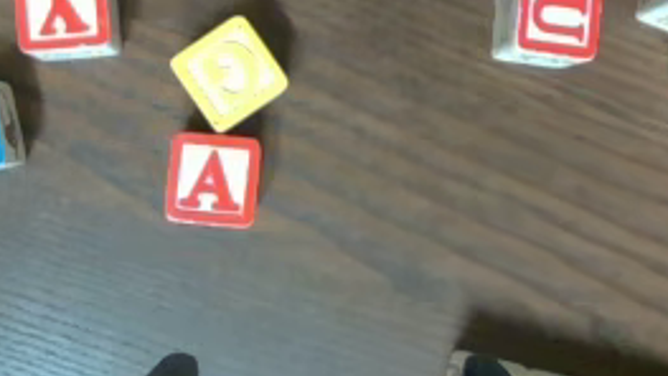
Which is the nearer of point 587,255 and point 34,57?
point 34,57

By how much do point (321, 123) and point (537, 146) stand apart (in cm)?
8.5

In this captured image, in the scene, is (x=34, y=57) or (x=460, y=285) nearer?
(x=34, y=57)

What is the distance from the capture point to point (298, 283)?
31.6 centimetres

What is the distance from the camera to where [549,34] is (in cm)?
29.1

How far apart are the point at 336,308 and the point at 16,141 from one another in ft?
0.433

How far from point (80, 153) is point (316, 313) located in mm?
106

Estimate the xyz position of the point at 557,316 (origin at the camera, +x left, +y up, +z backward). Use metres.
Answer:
(-0.087, -0.049, -0.328)

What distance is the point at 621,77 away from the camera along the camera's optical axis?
32.7 centimetres

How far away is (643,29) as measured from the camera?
12.87 inches

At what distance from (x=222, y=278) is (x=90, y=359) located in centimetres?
5.6

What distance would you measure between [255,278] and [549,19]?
14.4 cm

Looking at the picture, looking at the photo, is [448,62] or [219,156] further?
[448,62]

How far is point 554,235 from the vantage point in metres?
0.326

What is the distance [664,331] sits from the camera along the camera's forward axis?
0.333 meters

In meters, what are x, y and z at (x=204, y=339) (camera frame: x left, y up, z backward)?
(0.048, -0.055, -0.313)

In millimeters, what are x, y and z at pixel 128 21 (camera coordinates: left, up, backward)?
(77, 62, -304)

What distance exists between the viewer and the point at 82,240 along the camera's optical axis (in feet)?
1.005

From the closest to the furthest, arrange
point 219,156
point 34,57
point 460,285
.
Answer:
point 219,156, point 34,57, point 460,285

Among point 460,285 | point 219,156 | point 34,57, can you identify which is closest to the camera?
point 219,156

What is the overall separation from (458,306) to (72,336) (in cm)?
14.5

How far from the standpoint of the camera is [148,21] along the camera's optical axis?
0.305 metres

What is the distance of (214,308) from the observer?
0.313 metres
